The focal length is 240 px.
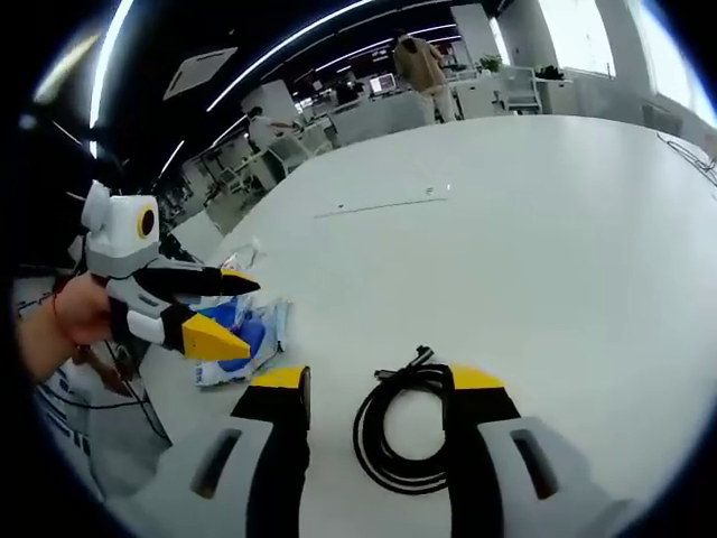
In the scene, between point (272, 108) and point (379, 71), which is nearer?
point (379, 71)

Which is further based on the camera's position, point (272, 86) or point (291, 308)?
point (272, 86)

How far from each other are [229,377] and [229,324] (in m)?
0.096

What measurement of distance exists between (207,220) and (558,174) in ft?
7.897

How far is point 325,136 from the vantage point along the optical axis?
3.411 metres

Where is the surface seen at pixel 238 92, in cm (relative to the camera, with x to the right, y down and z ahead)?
(-305.6, -390.7, 375.0)

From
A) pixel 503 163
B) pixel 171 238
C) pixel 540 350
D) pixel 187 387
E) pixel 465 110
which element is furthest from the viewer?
pixel 465 110

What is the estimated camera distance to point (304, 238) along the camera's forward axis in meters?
0.478

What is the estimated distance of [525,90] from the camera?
1.793 meters

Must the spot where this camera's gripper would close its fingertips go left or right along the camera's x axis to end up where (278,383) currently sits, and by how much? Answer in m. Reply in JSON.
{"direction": "left", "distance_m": 0.048}

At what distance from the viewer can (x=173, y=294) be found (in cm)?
16.5

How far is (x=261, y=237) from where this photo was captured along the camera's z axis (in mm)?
584

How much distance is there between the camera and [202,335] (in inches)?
4.70

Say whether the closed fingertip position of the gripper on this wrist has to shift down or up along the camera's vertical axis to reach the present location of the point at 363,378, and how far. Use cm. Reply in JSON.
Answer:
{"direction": "down", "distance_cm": 6.2}

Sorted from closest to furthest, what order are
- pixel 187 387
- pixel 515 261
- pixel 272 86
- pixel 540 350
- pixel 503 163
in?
pixel 540 350, pixel 515 261, pixel 187 387, pixel 503 163, pixel 272 86

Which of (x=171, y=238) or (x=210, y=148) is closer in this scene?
(x=171, y=238)

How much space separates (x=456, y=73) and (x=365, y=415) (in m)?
4.553

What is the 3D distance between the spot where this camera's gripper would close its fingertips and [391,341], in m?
0.115

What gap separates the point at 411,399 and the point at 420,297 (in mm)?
118

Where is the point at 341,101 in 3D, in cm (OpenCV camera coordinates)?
(-35.8, -194.8, 238.0)

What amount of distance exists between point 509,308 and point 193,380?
48.9 centimetres

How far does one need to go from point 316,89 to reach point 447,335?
12.134 feet

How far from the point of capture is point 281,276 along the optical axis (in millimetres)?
408

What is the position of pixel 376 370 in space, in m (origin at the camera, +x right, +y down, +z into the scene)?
(0.006, 0.106, 0.215)

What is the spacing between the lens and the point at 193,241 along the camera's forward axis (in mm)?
1702

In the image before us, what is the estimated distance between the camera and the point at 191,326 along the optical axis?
11.8 centimetres

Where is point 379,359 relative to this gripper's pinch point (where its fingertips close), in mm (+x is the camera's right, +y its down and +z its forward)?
(-3, 44, 101)
